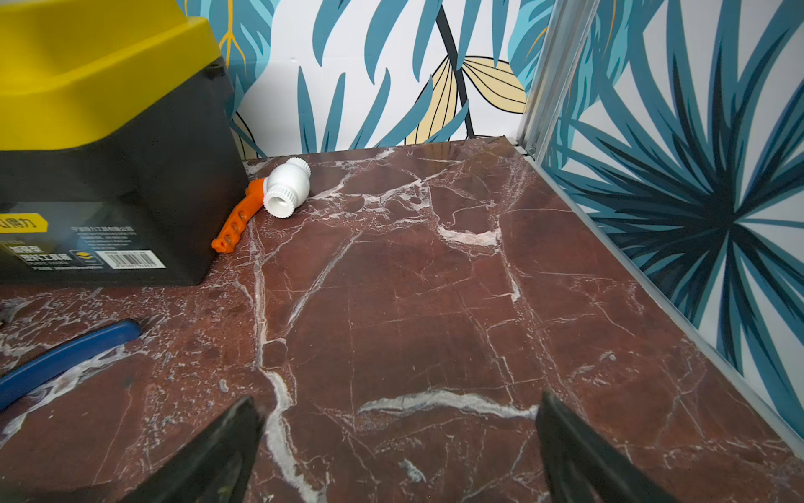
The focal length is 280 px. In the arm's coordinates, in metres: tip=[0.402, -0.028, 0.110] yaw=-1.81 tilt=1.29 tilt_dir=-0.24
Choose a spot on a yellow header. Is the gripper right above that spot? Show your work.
Yellow header: at (96, 56)
Going straight down, the gripper lands at: (396, 477)
Gap right in the image ≈ -0.165 m
Gap up in the image ≈ 0.141 m
Image right, in the arm's axes = (cos(yaw), sin(yaw)) = (cos(-1.81), sin(-1.81)) = (-0.237, -0.972)
Image up, in the arm's axes = (-sin(yaw), cos(yaw)) = (0.972, -0.237)
Move = gap right × image right + gap up × image up = -0.165 × (-0.237, -0.972) + 0.141 × (0.972, -0.237) = (0.176, 0.127) m
New position = tip + move = (0.402, -0.028) + (0.176, 0.127) = (0.578, 0.099) m
Distance to move = √(0.176² + 0.127²) = 0.217 m
Lined up (within 0.02 m)? 0.217 ≥ 0.02, so no
